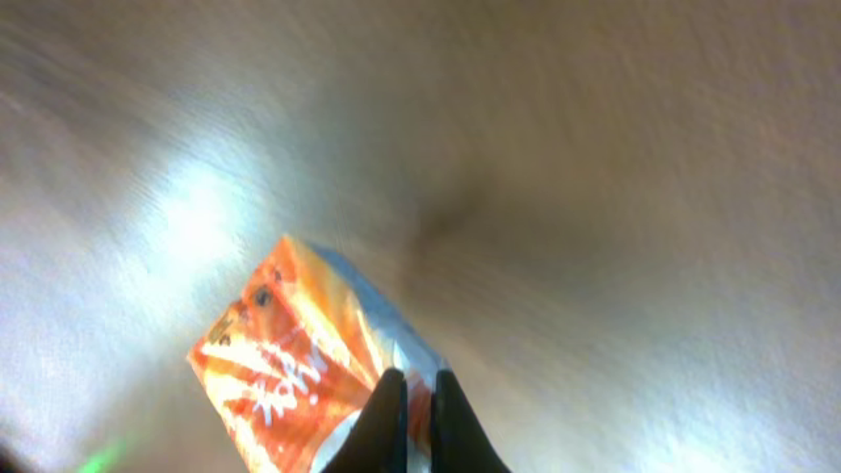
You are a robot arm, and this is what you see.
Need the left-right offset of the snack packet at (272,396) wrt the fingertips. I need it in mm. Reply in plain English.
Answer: To line the gripper up with the snack packet at (272,396), it needs to move 44 millimetres left.
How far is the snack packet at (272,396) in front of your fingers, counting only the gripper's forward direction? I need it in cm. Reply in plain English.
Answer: Looking down the gripper's axis, the fingertips are behind the snack packet at (272,396) by 2.6 centimetres.
